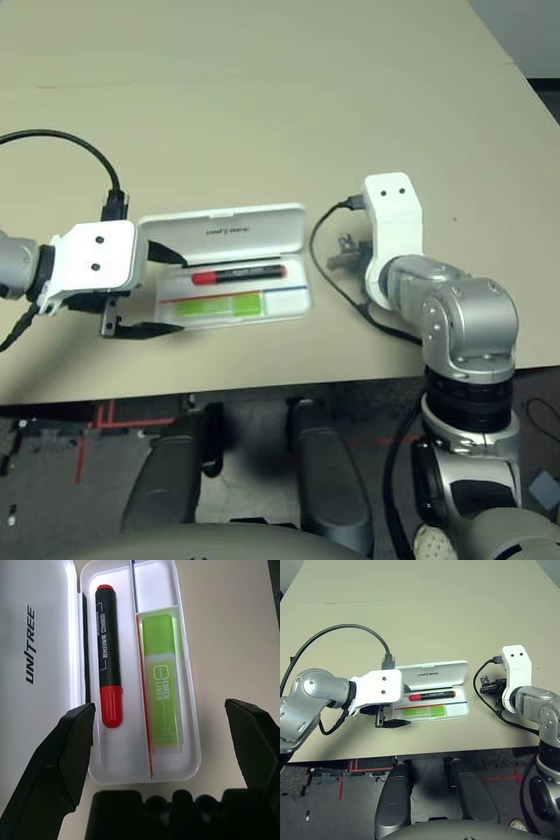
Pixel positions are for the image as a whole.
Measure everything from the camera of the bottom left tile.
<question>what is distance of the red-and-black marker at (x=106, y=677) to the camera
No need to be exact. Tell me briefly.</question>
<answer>The camera is 7 in from the red-and-black marker at (x=106, y=677).</answer>
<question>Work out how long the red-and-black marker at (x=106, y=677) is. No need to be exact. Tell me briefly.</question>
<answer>It measures roughly 5 in.</answer>
